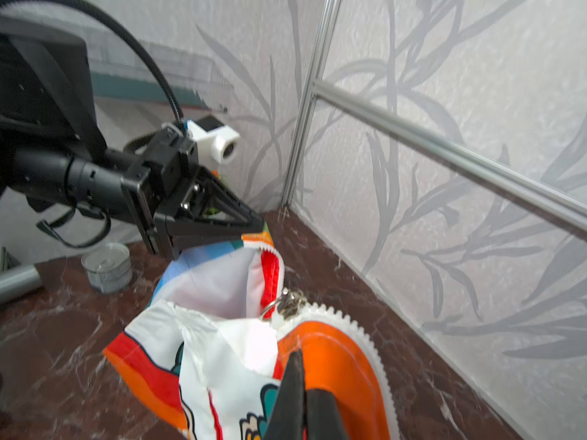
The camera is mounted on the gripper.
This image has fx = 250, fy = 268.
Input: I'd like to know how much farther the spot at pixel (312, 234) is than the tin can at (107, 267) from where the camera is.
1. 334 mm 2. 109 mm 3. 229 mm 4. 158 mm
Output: 1
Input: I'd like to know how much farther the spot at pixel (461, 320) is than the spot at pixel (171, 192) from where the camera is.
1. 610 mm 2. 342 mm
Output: 2
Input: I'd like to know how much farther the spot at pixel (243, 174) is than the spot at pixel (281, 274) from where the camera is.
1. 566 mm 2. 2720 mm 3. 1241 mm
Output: 1
